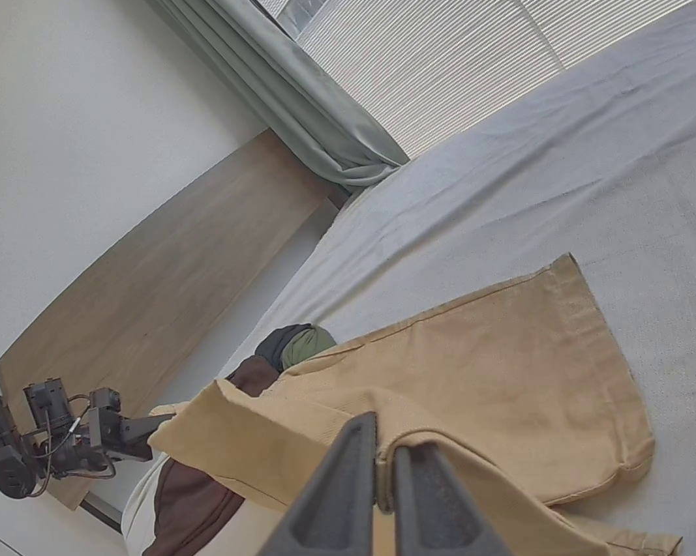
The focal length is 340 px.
Prompt: From where this photo was taken, how far away is the spot at (153, 293) (millimetres)? Answer in a sentence.
Response: Seen from the camera, the spot at (153, 293) lies at a depth of 950 millimeters.

Prompt: distance between the spot at (132, 244) and the spot at (226, 366) (millimetres)? Answer in a sentence.
Response: The spot at (132, 244) and the spot at (226, 366) sit about 467 millimeters from each other.

Prompt: Hey, which is nearer the camera, the spot at (132, 244) or the spot at (627, 199)? Answer in a sentence.
Response: Comparing the spot at (132, 244) with the spot at (627, 199), the nearer to the camera is the spot at (627, 199).

Prompt: What's the camera depth reading for the spot at (537, 79) (millimetres)? Answer in a sentence.
Response: The camera sees the spot at (537, 79) at a depth of 921 millimeters.

Prompt: Which is the far one, the spot at (300, 173) or the spot at (351, 75)? Answer in a sentence.
Response: Checking the spot at (300, 173) against the spot at (351, 75), the farther from the camera turns out to be the spot at (300, 173).

Prompt: Depth reading at the spot at (226, 366) (millimetres)? Tell me briefly.
Response: The depth of the spot at (226, 366) is 927 millimeters.

Prompt: how far away is the spot at (300, 173) from the spot at (351, 75)
(Unit: millimetres) Answer in a sentence.
Response: The Euclidean distance from the spot at (351, 75) to the spot at (300, 173) measures 453 millimeters.

